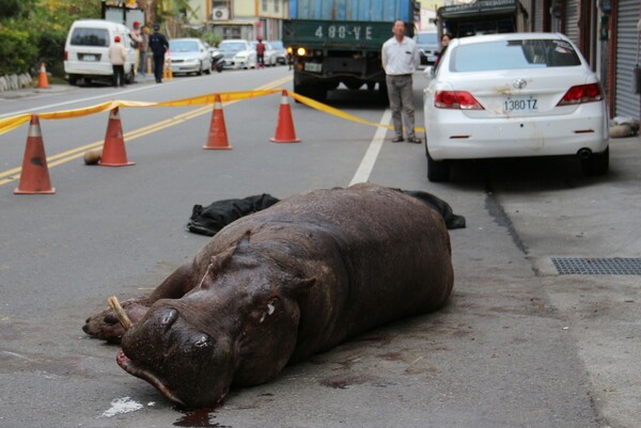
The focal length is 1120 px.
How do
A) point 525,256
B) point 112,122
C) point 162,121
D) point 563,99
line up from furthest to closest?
point 162,121 > point 112,122 > point 563,99 > point 525,256

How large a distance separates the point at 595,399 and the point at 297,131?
15.5m

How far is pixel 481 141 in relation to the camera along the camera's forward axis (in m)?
12.3

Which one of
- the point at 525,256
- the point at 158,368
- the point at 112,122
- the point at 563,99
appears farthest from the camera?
the point at 112,122

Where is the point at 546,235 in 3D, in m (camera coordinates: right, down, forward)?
(1.98, 0.19, 9.82)

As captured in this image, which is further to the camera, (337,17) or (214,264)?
(337,17)

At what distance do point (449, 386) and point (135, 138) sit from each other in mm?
14452

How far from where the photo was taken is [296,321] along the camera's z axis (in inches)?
203

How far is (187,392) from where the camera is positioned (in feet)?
15.4

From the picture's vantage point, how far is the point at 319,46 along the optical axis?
2562 centimetres

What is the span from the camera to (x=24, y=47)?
114 ft

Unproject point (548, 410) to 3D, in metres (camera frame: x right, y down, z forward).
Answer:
(1.02, 0.88, 5.01)

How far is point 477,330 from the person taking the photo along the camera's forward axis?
21.3ft

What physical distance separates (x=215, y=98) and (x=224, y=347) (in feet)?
42.6

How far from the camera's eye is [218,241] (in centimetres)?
585

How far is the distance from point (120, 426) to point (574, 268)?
14.9 feet

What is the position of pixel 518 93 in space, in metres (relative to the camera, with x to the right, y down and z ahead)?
(2.16, -1.32, 12.20)

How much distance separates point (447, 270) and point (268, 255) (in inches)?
76.3

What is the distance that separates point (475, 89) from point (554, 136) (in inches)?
39.4

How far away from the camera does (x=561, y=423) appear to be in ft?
15.9

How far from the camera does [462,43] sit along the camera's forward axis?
44.5 ft

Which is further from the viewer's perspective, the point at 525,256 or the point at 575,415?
the point at 525,256

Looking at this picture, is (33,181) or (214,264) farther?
(33,181)
